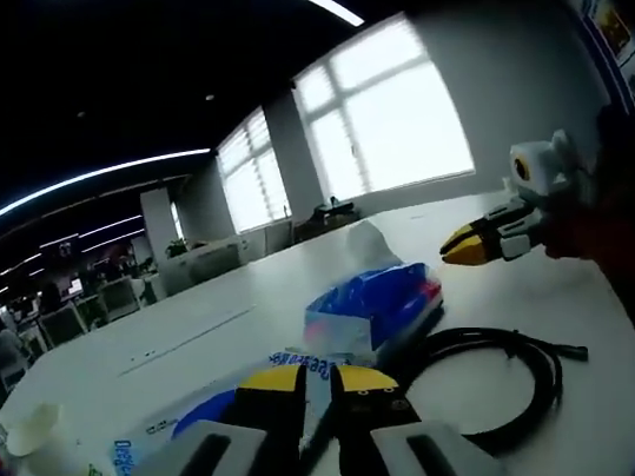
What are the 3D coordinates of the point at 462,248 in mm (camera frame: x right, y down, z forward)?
(155, 10, 235)

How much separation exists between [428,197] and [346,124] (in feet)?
4.120

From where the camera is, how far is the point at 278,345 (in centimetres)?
29.8

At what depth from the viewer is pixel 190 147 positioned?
4178 millimetres

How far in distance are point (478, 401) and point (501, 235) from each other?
6.50 inches

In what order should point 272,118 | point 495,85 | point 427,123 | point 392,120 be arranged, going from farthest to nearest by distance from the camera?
1. point 272,118
2. point 392,120
3. point 427,123
4. point 495,85

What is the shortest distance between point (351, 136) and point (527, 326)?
2799mm

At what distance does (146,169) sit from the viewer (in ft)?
13.212

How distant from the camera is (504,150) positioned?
5.092ft

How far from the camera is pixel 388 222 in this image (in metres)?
1.163

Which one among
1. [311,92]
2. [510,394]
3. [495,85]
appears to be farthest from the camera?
[311,92]

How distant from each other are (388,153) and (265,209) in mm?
2240

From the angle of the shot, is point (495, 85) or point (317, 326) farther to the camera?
point (495, 85)

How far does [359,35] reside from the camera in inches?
85.82

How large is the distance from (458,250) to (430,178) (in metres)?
2.221

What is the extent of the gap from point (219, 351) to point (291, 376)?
0.919ft

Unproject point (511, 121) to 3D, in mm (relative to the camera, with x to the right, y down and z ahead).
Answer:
(1593, -987, 1428)

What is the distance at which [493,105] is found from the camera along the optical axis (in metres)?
1.500

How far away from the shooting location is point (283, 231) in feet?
9.006

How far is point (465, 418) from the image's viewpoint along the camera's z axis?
0.357 feet

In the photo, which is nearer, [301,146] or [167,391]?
[167,391]

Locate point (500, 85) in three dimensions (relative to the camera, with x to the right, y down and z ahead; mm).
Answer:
(1525, -1321, 1384)
